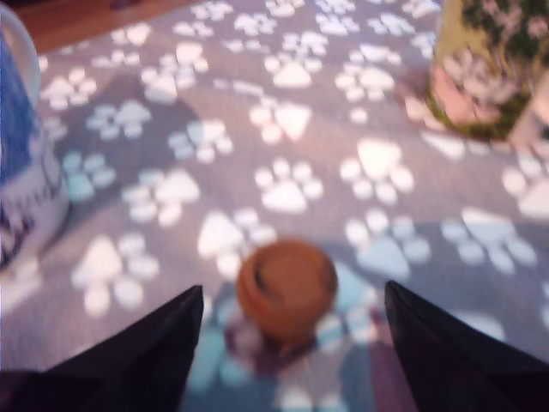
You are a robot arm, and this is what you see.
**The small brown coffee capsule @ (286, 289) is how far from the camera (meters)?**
Approximately 0.110 m.

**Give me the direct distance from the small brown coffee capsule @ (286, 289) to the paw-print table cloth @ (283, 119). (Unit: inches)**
Approximately 4.2 in.

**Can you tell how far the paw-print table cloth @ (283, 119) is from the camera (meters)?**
Approximately 0.195 m.

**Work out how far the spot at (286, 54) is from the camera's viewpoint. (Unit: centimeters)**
Approximately 24.3 cm.

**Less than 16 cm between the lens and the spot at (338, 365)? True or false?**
True.

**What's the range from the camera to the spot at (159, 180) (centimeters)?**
Approximately 17.8 cm.

